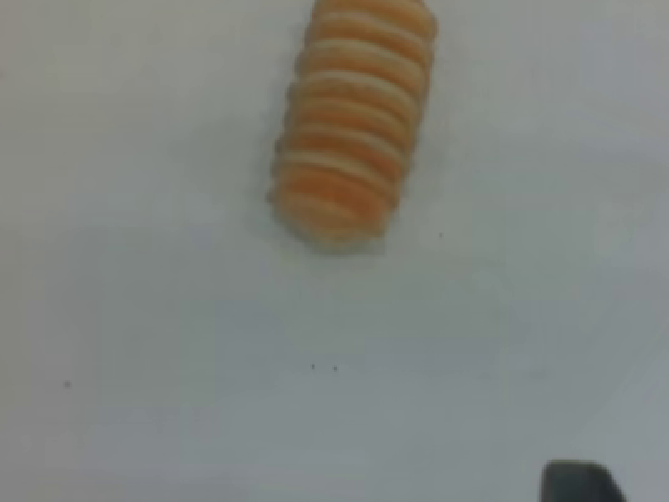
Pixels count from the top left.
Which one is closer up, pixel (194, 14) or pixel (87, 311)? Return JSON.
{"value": "pixel (87, 311)"}
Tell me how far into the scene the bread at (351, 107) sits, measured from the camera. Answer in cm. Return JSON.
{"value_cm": 45.7}
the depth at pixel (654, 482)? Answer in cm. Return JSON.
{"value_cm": 41.7}
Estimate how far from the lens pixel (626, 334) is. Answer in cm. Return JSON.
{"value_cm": 44.9}
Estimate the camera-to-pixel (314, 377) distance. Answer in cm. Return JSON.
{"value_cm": 44.2}
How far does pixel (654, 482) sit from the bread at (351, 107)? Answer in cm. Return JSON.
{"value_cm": 20.7}
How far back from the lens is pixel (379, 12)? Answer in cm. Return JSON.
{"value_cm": 48.5}
